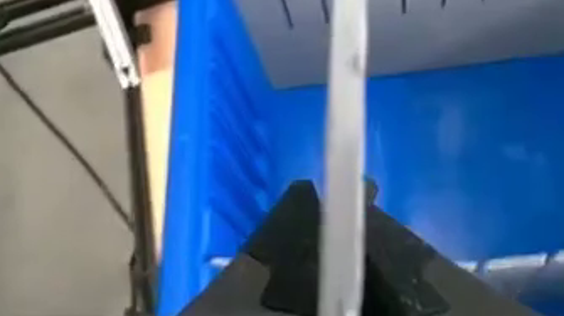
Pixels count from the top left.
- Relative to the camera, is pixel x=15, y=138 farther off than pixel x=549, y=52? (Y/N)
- Y
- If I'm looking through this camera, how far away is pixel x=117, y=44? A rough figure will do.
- about 57 centimetres
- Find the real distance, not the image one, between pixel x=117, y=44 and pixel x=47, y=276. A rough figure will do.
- about 93 centimetres
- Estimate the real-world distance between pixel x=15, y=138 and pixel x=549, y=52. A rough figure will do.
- about 143 centimetres
